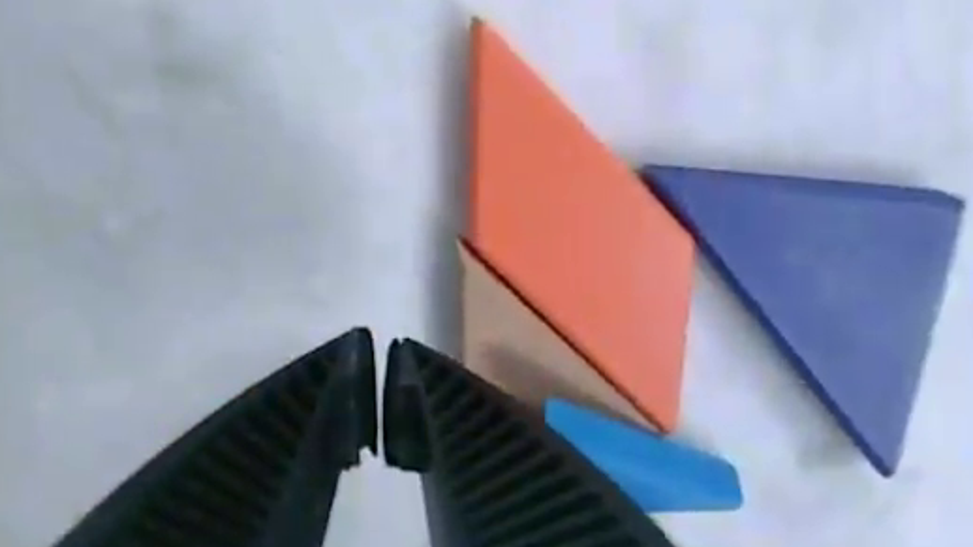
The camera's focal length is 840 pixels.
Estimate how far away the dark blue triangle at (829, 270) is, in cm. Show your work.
Real span ≈ 3.1 cm
Edge pixels: (762, 324), (930, 189)
Apparent span = sqrt((930 - 762)^2 + (324 - 189)^2) = 216 px
Depth = focal length * real span / apparent span = 840 * 3.1 / 216 = 12.1 cm
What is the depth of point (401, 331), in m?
0.14
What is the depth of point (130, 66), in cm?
13.2
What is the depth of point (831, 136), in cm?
13.1
